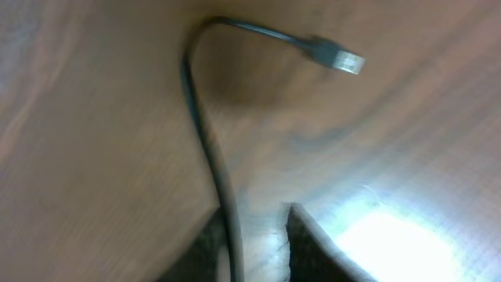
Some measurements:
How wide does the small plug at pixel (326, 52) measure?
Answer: approximately 1.6 centimeters
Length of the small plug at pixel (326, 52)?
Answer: approximately 3.9 centimeters
